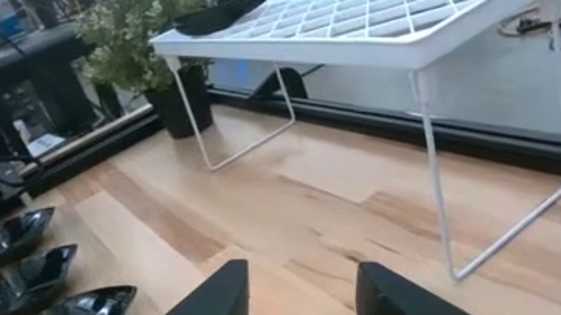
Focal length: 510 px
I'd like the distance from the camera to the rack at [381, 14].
I'd say 33.3 centimetres.
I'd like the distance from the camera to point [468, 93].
I'd say 255.2 centimetres.
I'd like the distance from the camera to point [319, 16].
I'd say 38.9 centimetres.
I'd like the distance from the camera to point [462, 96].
I'd say 252.8 centimetres.
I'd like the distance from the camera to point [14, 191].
I'd say 65.2 centimetres.
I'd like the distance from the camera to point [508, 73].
I'd say 267.6 centimetres.
